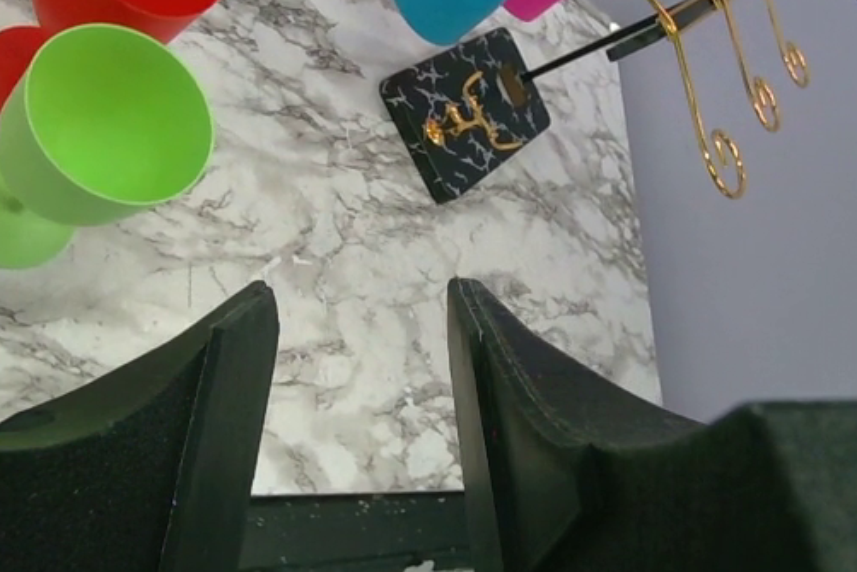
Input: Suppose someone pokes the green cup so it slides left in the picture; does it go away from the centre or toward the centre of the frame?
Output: Away from the centre.
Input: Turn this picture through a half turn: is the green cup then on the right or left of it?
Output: Right.
